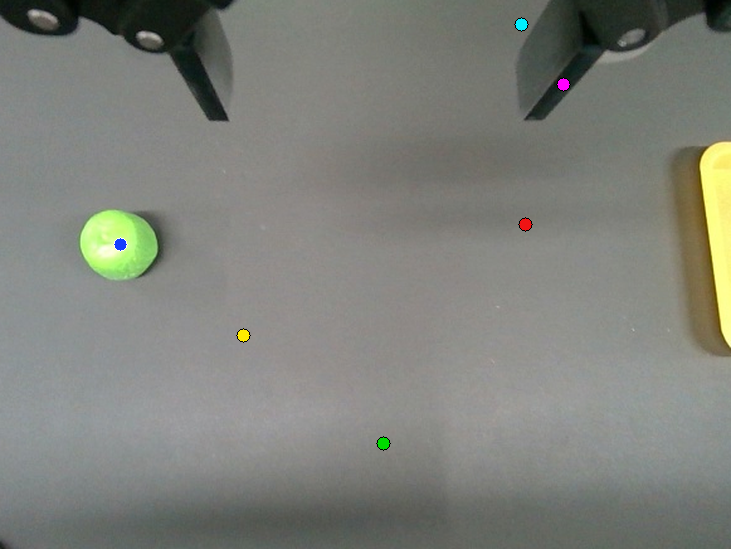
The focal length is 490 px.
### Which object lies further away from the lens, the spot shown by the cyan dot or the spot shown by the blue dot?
I think the spot shown by the cyan dot.

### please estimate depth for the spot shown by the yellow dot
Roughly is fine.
Approximately 0.55m.

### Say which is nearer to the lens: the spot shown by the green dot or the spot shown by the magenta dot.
The spot shown by the magenta dot, it seems.

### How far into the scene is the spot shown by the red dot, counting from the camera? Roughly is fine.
Approximately 0.59m.

